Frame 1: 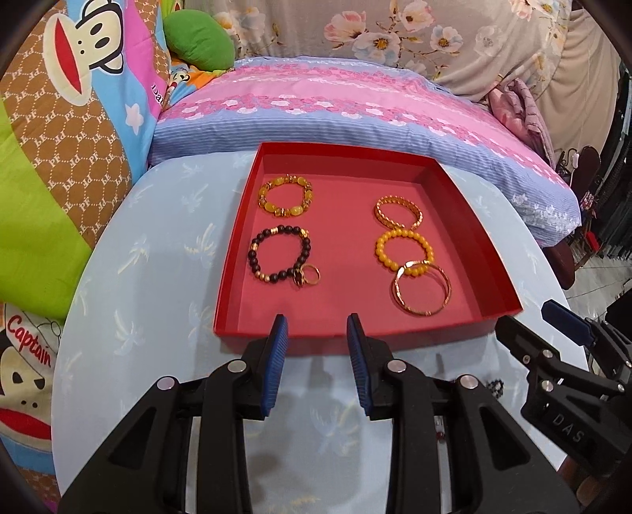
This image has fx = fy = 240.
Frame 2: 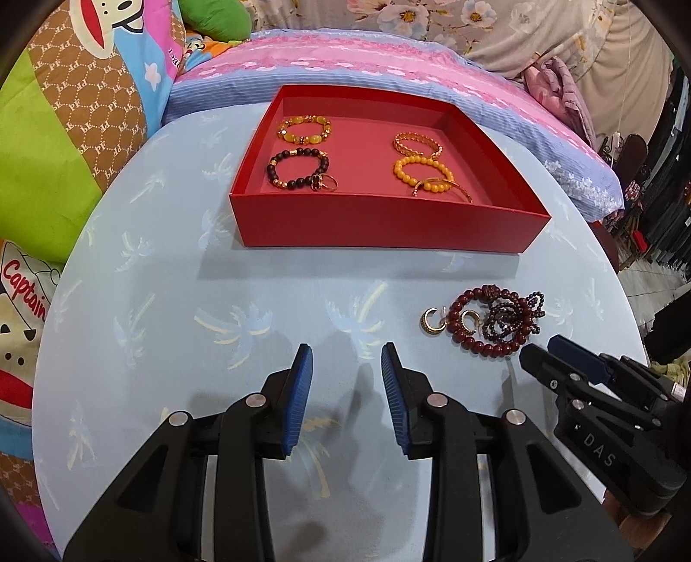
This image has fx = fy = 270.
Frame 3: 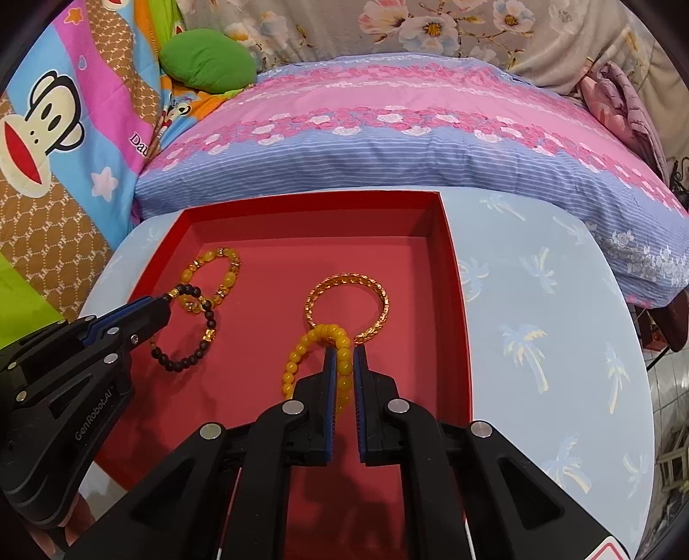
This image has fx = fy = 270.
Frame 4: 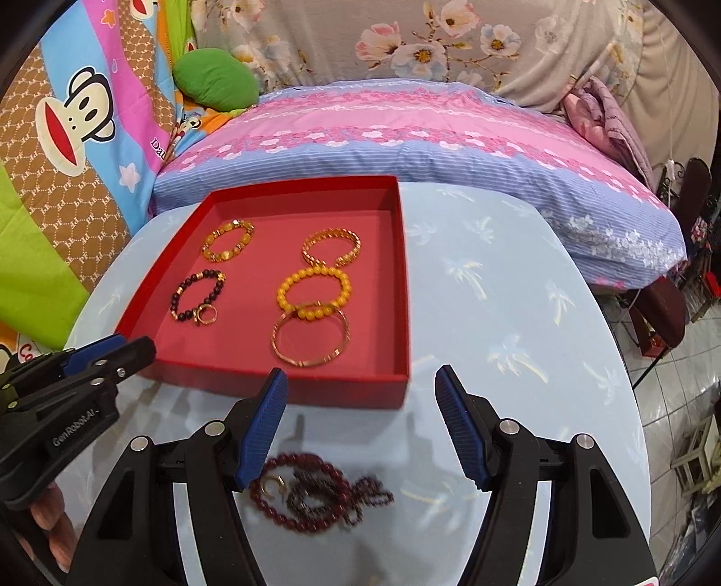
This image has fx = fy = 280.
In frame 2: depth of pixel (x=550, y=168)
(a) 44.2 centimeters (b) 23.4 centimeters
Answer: a
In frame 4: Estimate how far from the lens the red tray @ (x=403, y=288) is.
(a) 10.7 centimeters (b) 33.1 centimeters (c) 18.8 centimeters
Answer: c
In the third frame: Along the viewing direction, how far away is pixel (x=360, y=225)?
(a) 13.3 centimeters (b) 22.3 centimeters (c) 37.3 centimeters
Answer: b
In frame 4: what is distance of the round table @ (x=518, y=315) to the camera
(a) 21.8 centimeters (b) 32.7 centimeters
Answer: a
